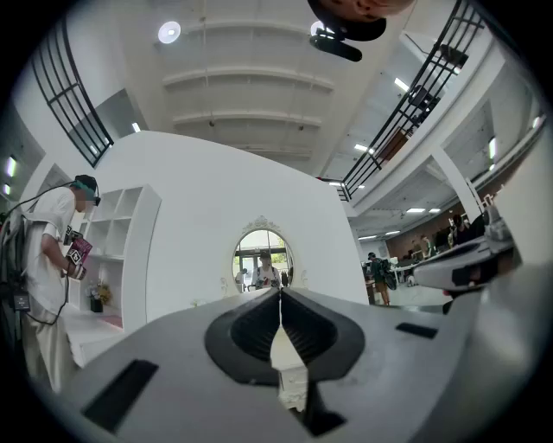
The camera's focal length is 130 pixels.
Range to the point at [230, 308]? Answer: 7 cm
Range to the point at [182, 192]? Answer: 107 cm
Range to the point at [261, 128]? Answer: 405 cm
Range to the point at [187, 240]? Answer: 90 cm
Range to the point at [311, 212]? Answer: 120 cm
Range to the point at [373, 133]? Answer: 389 cm
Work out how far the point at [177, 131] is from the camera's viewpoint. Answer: 345 cm
